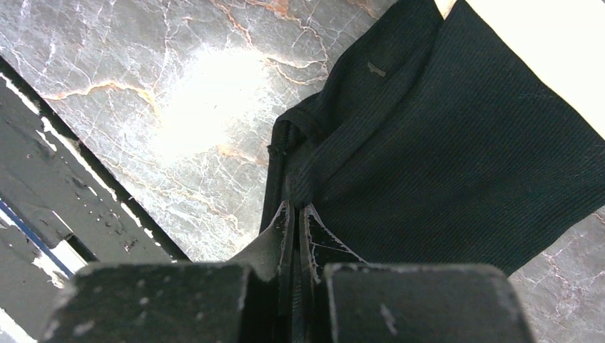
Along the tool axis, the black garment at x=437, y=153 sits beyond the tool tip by 0.02 metres.
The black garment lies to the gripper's right.
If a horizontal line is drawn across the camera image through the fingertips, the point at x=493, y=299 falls below it.
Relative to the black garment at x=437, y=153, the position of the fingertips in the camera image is lower.
